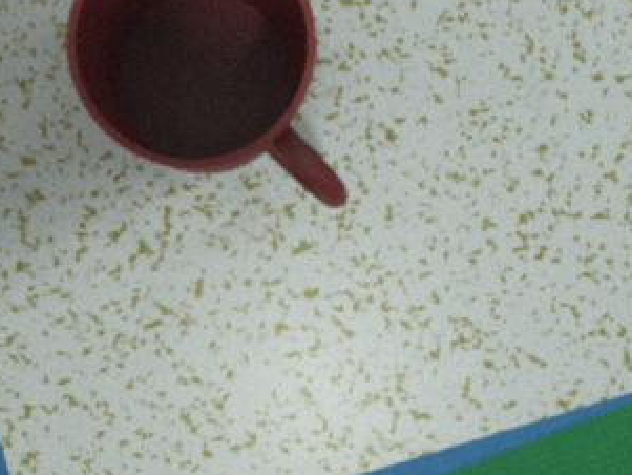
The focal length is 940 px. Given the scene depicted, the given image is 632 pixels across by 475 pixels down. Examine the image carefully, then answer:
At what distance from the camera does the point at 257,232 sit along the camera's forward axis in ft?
1.408

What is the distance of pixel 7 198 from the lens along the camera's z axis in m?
0.420

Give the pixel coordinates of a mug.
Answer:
(198, 51)

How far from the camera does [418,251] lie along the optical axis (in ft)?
1.428

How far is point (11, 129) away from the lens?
41.8 cm

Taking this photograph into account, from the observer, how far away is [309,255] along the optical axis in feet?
1.415

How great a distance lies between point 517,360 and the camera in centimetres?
44.1

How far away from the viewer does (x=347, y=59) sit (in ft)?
1.405

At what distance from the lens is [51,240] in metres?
0.422
